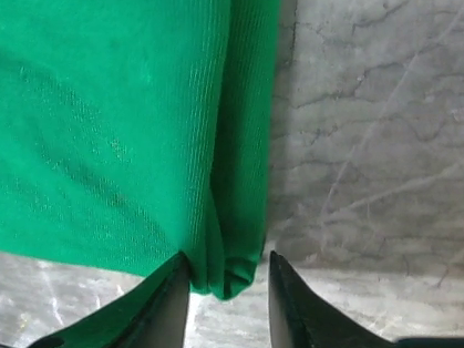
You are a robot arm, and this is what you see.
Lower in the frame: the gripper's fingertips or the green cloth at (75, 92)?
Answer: The gripper's fingertips
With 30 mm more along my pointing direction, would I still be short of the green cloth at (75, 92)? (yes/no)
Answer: No
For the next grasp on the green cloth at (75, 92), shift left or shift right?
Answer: left
